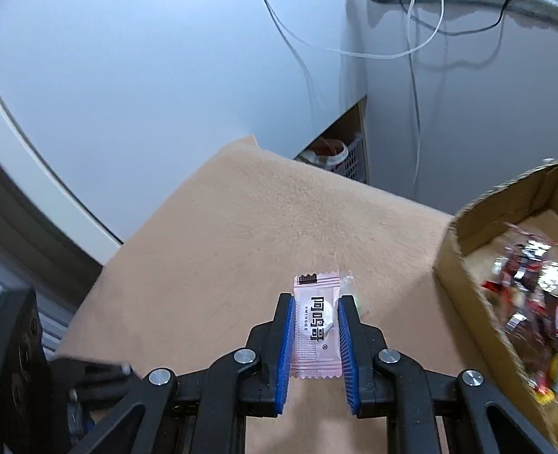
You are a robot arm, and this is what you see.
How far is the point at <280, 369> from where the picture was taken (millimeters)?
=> about 75 millimeters
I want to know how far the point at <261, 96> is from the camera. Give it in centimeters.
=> about 41.7 centimeters
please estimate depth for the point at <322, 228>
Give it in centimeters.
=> about 25.3 centimeters
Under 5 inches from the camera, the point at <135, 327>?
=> no
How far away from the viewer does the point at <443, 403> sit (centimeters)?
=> about 5.6 centimeters
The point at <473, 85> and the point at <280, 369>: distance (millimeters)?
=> about 597 millimeters
